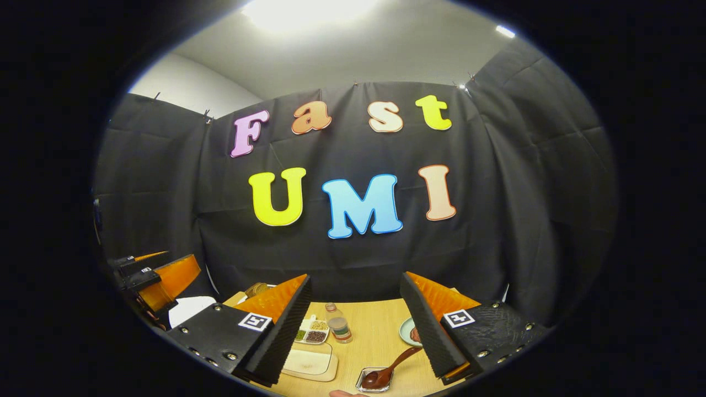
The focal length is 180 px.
<question>What depth would a depth sensor at the camera report for point (483, 183)? (in cm)</question>
<answer>75.7 centimeters</answer>
<question>What's the range from the camera to point (335, 75)? (in cm)</question>
<answer>179.5 centimeters</answer>
<question>Estimate the camera's range to point (225, 132). (in cm)</question>
<answer>81.9 centimeters</answer>
<question>Checking: how far is point (245, 163) from point (225, 132)? (in cm)</question>
<answer>33.1 centimeters</answer>
<question>Give me the depth of point (380, 221). (in cm)</question>
<answer>79.9 centimeters</answer>
